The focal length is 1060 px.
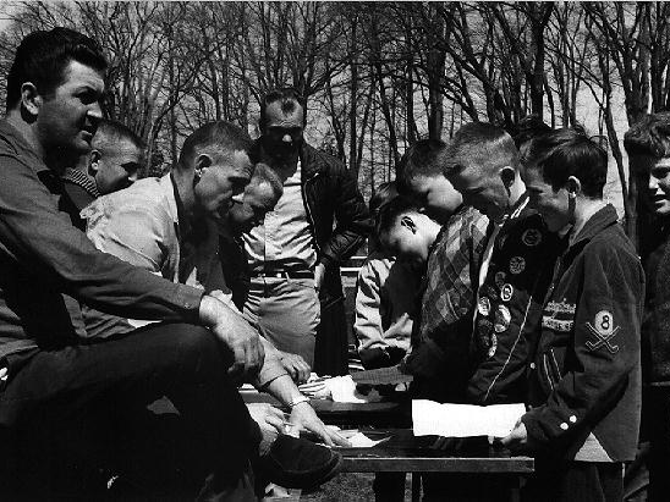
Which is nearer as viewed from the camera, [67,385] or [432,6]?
[67,385]

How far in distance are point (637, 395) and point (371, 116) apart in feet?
84.5

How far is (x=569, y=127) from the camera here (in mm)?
3836

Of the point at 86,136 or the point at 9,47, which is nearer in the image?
the point at 86,136

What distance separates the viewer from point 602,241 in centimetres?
340

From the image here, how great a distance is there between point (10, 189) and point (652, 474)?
2.49 metres

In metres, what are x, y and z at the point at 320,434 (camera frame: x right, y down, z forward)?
(-0.05, 0.60, 3.46)

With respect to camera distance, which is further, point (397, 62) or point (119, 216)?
point (397, 62)

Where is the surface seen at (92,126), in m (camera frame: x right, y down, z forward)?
(-0.73, -0.38, 3.20)

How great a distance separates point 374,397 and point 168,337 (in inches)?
69.8

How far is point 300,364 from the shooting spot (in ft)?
13.2

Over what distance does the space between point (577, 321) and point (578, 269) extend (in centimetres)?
18

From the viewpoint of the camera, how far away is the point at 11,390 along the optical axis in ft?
9.21

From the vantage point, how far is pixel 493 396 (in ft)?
12.2

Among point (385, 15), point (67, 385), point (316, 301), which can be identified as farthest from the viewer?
point (385, 15)

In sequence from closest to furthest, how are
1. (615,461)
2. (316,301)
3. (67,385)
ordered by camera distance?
(67,385)
(615,461)
(316,301)

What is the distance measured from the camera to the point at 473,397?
149 inches

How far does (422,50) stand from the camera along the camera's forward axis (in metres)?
21.2

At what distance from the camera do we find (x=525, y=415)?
3.30m

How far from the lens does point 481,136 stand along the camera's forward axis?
4.19m

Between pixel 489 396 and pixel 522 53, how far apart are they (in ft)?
57.7

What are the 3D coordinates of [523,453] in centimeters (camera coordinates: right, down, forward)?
(59, 63, 331)

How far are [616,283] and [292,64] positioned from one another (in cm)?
2262
